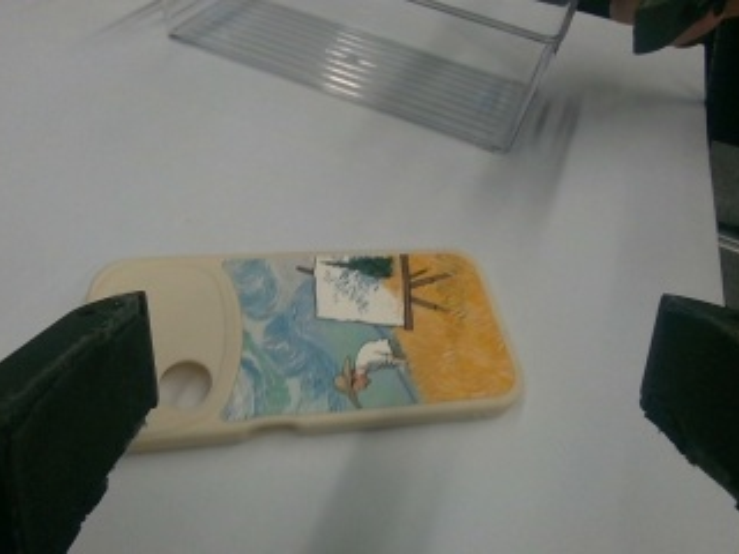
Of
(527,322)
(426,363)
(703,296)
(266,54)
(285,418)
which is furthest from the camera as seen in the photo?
(266,54)

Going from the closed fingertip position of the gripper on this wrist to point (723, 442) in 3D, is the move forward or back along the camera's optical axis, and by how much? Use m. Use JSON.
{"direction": "back", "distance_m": 0.041}

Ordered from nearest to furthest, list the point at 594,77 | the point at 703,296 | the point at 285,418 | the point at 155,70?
the point at 285,418
the point at 703,296
the point at 155,70
the point at 594,77

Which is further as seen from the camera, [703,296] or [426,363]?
[703,296]

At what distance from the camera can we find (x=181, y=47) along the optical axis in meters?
0.344

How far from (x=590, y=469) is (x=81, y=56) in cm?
37.3

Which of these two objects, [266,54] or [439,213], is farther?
[266,54]

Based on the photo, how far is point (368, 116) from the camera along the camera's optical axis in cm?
32.3

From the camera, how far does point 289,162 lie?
11.18 inches

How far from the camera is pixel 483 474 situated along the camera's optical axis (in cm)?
18.9

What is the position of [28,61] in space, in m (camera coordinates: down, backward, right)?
(-0.138, -0.311, -0.217)

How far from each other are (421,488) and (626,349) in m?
0.122

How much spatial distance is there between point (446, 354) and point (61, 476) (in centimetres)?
15.9

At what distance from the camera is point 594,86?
1.278ft

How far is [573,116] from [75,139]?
1.057 feet

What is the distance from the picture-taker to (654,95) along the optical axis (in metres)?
0.394

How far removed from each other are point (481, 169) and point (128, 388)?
0.263 m

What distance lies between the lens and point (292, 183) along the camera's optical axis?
0.897ft

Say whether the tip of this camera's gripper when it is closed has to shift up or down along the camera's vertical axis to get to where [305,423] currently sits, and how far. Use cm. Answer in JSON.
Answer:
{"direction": "down", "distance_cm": 4.5}

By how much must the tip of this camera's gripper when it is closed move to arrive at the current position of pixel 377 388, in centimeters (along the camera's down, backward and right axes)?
(3.5, -7.8, -0.3)

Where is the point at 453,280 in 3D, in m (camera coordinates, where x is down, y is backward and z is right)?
(0.002, -0.229, 0.038)

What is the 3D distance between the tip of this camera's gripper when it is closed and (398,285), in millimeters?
109

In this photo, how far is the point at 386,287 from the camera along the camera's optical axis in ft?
0.726

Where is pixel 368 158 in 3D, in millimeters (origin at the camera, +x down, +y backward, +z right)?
(-70, -296, -1)

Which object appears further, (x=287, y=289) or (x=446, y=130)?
(x=446, y=130)

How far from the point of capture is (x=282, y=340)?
0.199 m

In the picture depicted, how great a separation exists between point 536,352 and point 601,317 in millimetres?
44
